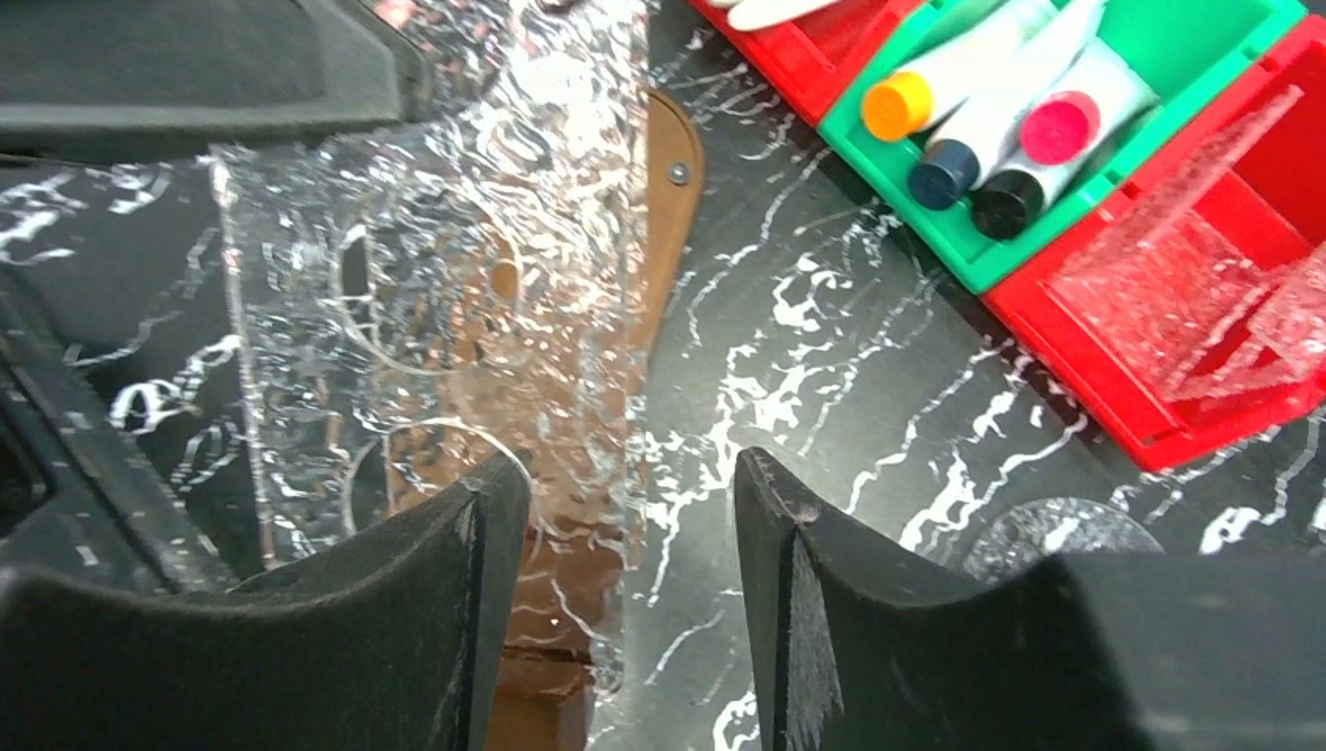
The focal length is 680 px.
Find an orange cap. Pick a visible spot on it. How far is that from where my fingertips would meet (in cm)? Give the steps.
Where the fingertips would meet: pixel (628, 463), depth ≈ 14.9 cm
Orange cap: pixel (899, 100), depth ≈ 30.7 cm
Forward = object depth - fingertip depth = 30.7 - 14.9 = 15.8 cm
Right of the fingertips ≈ 11.5 cm
Down from the fingertips ≈ -14.6 cm
Total distance = sqrt(forward^2 + right^2 + down^2) = sqrt(15.8^2 + 11.5^2 + (-14.6)^2) = 24.4 cm
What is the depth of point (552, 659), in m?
0.140
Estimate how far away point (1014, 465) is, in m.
0.356
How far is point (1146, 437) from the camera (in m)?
0.323
